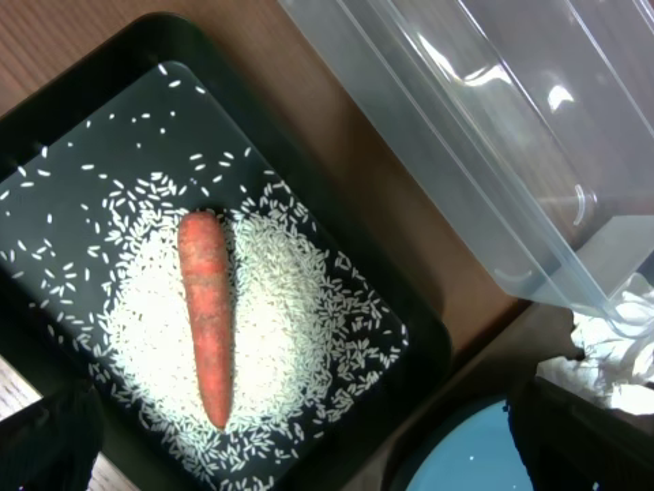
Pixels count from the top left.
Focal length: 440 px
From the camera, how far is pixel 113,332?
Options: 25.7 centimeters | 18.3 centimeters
25.7 centimeters

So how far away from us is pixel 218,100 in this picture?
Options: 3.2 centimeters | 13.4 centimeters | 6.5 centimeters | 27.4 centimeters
27.4 centimeters

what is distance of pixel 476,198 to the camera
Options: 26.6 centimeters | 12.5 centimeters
26.6 centimeters

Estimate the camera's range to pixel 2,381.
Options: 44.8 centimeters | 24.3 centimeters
24.3 centimeters

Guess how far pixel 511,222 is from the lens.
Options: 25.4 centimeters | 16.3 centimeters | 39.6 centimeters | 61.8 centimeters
25.4 centimeters

